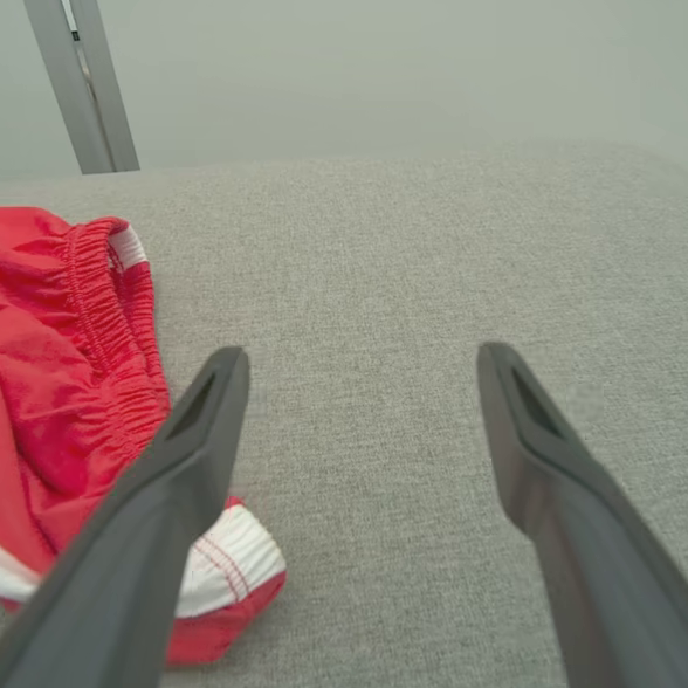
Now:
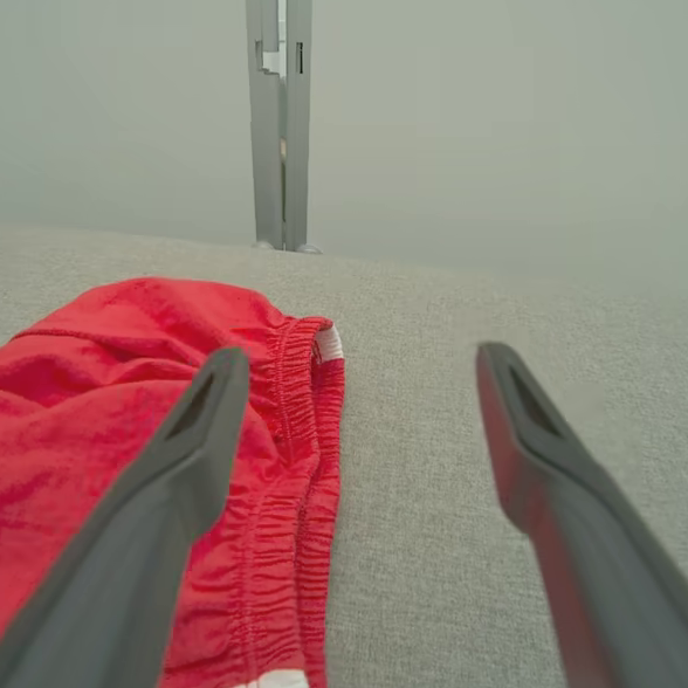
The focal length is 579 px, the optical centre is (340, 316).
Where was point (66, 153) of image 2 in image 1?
out of view
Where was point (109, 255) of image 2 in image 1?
out of view
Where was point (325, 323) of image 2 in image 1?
[119, 223]
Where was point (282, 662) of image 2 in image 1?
hidden
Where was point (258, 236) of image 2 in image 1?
[86, 172]
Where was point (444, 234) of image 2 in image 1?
[283, 132]
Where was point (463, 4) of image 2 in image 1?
out of view
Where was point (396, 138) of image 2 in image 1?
[207, 34]
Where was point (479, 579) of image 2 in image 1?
[307, 445]
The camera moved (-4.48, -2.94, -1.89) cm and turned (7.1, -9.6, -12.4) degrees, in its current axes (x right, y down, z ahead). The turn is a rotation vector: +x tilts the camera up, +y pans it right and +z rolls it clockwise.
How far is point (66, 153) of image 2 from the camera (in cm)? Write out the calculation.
Match in image 1: out of view, so can't triangulate
Depth by eye ≈ 80.3 cm
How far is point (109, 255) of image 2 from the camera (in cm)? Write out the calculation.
Match in image 1: out of view, so can't triangulate
Depth by eye ≈ 46.3 cm
